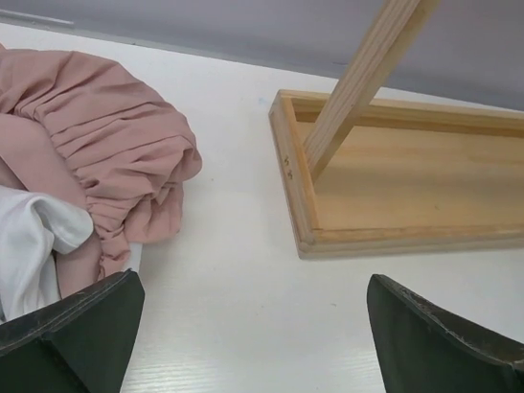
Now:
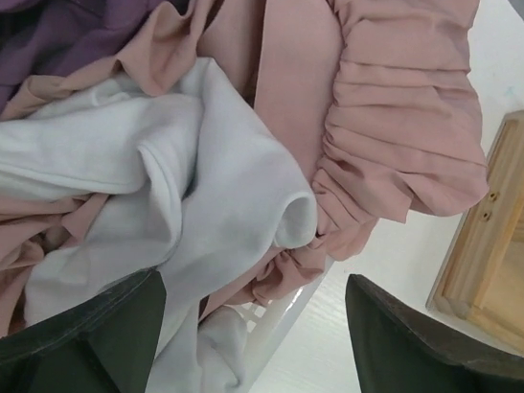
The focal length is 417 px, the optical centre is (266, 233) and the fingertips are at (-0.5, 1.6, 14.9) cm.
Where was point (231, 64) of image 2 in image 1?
[1, 178]
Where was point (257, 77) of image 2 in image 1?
[15, 174]
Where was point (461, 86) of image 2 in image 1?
[147, 110]
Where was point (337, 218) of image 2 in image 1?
[112, 214]
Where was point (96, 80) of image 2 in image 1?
out of view
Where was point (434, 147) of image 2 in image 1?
[135, 144]
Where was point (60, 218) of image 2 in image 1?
out of view
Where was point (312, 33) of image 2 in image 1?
[27, 134]
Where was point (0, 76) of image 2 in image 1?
out of view
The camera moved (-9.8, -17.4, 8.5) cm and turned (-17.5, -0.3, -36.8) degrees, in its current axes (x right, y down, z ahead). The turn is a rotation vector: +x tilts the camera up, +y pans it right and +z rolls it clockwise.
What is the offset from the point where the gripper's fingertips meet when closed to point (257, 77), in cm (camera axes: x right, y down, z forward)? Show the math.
In image 1: (15, 174)
Lens distortion: small
With the camera's turn undone = (15, 174) rotated by (17.5, 0.3, 36.8) degrees = (120, -126)
Disparity in y = -126 - 77 = -203 px
Pixels from centre = -126 - 233 = -359 px
Depth = (focal length * move down - pixels from centre * move ahead) / disparity = (417 * (-17.4) - (-359) * 8.5) / (-203) = (-7255.8 - (-3051.5)) / (-203) = -4204.3 / (-203) = 20.7 cm
Right of the camera = (x - centre x) * depth / focal length = (257 - 266) * 20.7 / 417 = -0.4 cm
Down from the camera = (y - centre y) * depth / focal length = (77 - 233) * 20.7 / 417 = -7.7 cm
Offset = (right, down, depth) - fingertips = (-0.4, -7.7, 20.7) - (-0.5, 1.6, 14.9) = (0.1, -9.3, 5.8) cm
Between the fingers? no
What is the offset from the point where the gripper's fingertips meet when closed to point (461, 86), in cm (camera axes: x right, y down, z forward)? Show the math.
In image 1: (147, 110)
Lens distortion: small
With the camera's turn undone = (147, 110) rotated by (17.5, 0.3, 36.8) degrees = (287, -97)
Disparity in y = -97 - 86 = -183 px
Pixels from centre = -97 - 233 = -330 px
Depth = (focal length * move down - pixels from centre * move ahead) / disparity = (417 * (-17.4) - (-330) * 8.5) / (-183) = (-7255.8 - (-2805)) / (-183) = -4450.8 / (-183) = 24.3 cm
Right of the camera = (x - centre x) * depth / focal length = (461 - 266) * 24.3 / 417 = 11.4 cm
Down from the camera = (y - centre y) * depth / focal length = (86 - 233) * 24.3 / 417 = -8.6 cm
Offset = (right, down, depth) - fingertips = (11.4, -8.6, 24.3) - (-0.5, 1.6, 14.9) = (11.9, -10.2, 9.4) cm
Between the fingers? no
